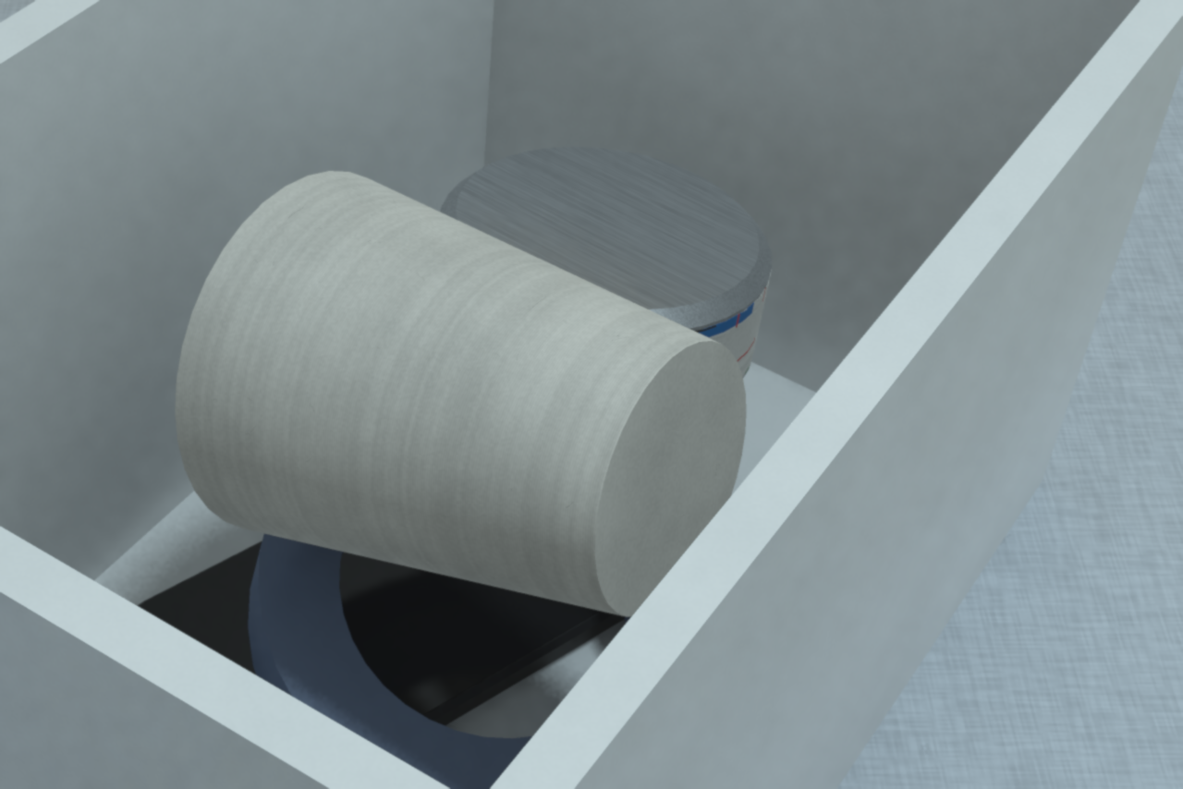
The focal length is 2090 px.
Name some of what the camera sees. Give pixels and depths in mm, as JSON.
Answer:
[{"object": "cup", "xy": [449, 402], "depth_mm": 414}]

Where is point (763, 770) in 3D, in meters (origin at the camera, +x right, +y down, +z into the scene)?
(0.035, 0.077, 0.427)

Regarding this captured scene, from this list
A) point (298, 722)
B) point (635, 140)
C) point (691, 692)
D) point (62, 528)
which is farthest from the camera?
point (635, 140)

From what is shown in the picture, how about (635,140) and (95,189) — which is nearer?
(95,189)

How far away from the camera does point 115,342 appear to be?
0.504m

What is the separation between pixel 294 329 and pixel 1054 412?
9.19 inches

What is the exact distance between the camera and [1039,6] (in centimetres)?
50.4

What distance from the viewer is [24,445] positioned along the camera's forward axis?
0.489 m

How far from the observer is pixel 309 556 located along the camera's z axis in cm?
49.1

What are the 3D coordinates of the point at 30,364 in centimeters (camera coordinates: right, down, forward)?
(-12.8, -0.7, 47.7)

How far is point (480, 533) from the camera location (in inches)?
16.44

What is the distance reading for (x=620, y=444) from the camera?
402mm

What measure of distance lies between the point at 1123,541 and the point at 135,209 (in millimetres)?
289

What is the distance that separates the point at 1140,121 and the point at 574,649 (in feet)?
0.633

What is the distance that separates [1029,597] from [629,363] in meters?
0.206

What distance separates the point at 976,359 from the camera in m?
0.436

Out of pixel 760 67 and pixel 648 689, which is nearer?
pixel 648 689

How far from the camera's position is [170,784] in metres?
0.331
